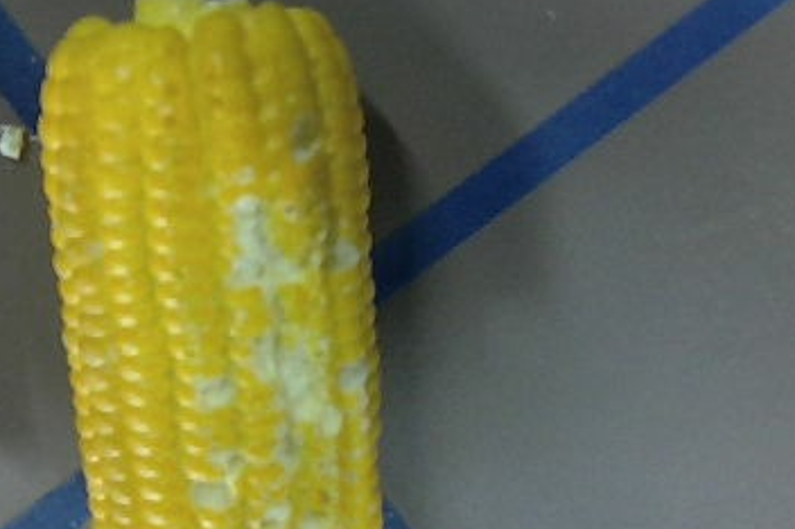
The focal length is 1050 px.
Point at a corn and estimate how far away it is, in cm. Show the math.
Pixel: (217, 408)
Endpoints: (73, 389), (378, 373)
Apparent span = √((378 - 73)² + (389 - 373)²) = 305 px
Real span ≈ 4.9 cm
Distance from the camera = focal length × real span / apparent span = 1050 × 4.9 / 305 = 16.9 cm
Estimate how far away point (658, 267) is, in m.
0.212
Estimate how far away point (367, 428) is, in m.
0.171
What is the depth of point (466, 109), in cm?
20.1
